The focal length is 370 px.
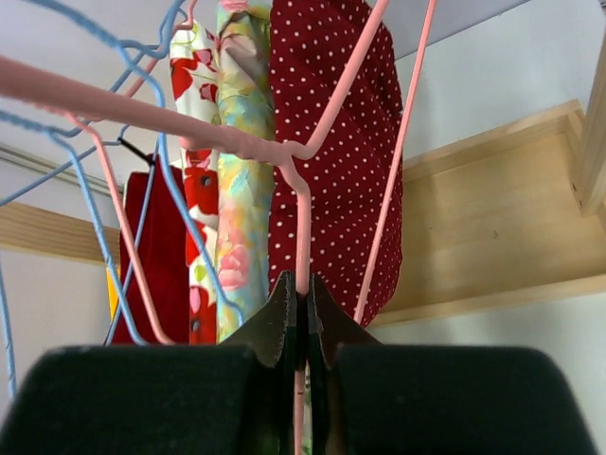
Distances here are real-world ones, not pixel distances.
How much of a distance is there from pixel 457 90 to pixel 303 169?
45.1 cm

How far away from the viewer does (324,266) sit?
11.61 inches

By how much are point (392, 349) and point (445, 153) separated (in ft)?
1.859

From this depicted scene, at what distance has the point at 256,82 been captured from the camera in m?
0.338

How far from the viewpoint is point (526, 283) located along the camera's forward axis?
0.487 metres

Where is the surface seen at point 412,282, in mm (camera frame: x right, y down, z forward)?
(160, 77, 564)

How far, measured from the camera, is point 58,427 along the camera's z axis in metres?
0.030

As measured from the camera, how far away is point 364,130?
355 millimetres

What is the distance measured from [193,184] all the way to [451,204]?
398 millimetres

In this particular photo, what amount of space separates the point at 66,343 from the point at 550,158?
104.5cm

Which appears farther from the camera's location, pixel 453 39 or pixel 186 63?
pixel 453 39

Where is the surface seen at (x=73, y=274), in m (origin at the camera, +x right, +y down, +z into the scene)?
(-0.586, 0.107, 0.921)

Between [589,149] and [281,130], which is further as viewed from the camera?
[589,149]

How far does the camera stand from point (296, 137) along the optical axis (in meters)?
0.291

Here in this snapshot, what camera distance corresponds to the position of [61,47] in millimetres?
593

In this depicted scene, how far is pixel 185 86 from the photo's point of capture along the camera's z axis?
35.0cm

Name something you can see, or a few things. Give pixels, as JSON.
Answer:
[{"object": "pink hanger", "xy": [238, 141]}]

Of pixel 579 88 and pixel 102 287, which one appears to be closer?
pixel 579 88
